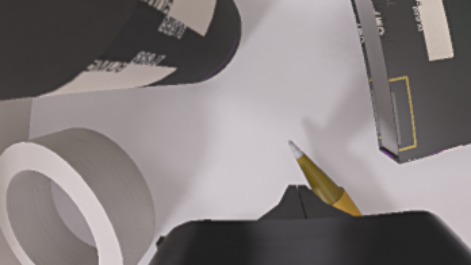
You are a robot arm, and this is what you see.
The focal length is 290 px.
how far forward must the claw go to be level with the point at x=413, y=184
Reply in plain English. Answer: The approach depth from the fingertips to the point at x=413, y=184 is about 1.4 centimetres.
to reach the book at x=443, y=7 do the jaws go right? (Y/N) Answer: Y
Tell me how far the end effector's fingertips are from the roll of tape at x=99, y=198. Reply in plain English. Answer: Measured at the fingertips, my distance to the roll of tape at x=99, y=198 is 10.0 centimetres.
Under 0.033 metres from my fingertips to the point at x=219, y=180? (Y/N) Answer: N
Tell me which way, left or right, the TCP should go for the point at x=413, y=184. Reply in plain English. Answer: Horizontally, the point at x=413, y=184 is offset from the gripper to the right.
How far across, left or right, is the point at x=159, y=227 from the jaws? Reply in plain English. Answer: The arm's lateral step to align the jaws with the point at x=159, y=227 is 8.6 centimetres to the left.
